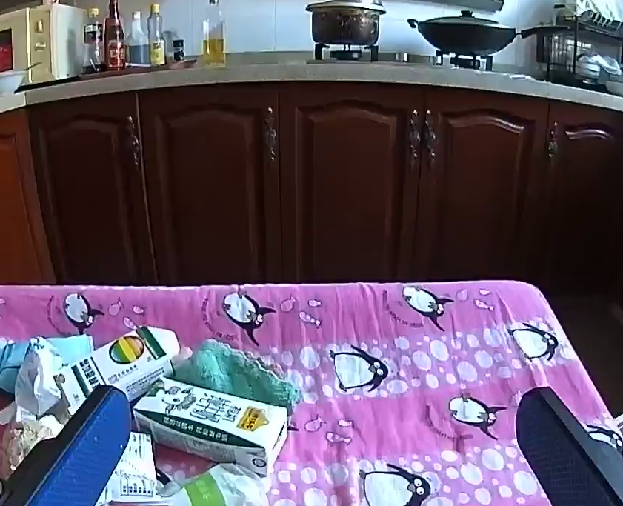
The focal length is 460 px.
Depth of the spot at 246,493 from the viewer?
28.8 centimeters
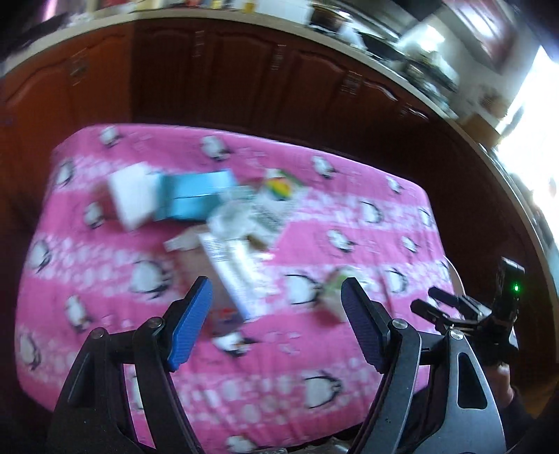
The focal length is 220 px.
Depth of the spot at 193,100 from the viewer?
96.9 centimeters
